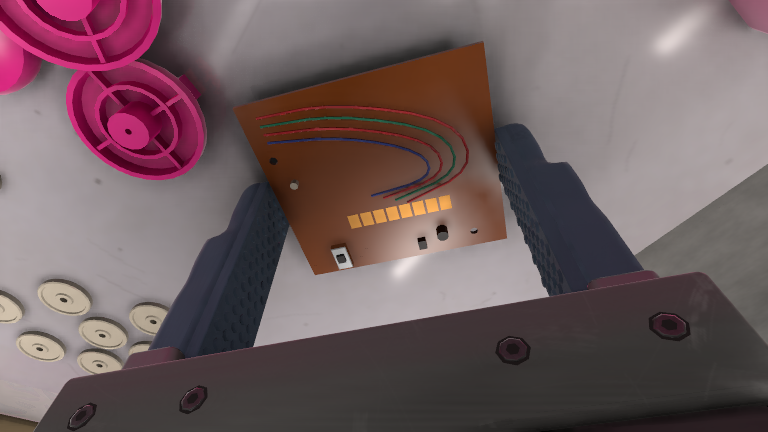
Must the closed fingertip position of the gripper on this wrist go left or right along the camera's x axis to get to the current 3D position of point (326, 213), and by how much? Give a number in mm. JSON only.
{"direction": "left", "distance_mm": 22}

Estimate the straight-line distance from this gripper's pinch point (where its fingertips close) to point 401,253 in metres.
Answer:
0.035

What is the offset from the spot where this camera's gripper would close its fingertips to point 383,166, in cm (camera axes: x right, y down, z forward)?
(0.0, -0.4, -0.5)

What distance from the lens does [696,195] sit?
0.552ft

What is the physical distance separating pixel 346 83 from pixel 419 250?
72mm

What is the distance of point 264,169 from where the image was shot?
0.150 metres

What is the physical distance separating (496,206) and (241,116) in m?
0.095

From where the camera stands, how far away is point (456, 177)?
15.1cm

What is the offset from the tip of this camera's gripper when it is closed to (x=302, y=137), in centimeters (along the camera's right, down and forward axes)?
(-2.7, -1.3, -1.2)

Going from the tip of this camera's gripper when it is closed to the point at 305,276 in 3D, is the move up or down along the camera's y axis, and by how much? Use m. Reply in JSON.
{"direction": "down", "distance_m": 0.041}

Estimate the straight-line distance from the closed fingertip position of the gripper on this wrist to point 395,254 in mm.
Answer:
35

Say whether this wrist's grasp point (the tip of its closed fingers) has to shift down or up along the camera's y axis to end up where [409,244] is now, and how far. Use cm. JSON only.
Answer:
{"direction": "down", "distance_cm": 2.5}

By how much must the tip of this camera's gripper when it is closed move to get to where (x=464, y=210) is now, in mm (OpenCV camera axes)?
(30, 11, 6)

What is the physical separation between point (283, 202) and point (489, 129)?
0.255ft

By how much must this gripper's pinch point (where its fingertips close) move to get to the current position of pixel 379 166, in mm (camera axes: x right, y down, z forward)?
(-2, -4, -5)

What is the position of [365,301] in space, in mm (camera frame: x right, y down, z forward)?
(-9, 41, 205)

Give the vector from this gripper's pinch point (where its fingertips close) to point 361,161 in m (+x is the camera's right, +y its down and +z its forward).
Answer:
(-0.008, -0.005, -0.006)

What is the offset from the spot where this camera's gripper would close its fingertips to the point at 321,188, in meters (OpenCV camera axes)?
(-0.023, 0.004, 0.000)

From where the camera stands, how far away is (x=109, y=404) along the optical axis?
72mm

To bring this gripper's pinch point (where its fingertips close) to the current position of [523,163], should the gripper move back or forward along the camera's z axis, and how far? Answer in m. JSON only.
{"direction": "back", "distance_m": 0.033}
